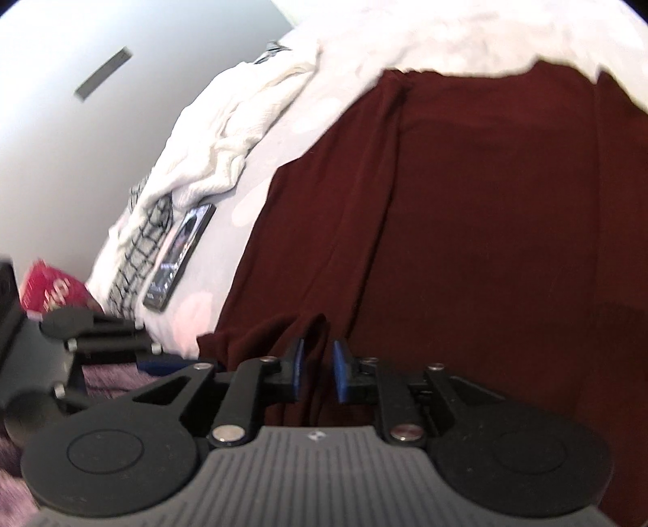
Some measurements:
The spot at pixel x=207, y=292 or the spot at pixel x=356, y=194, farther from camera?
The spot at pixel x=207, y=292 is more distant.

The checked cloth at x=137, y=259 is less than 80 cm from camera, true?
Yep.

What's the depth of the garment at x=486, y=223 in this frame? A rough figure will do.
16 cm.

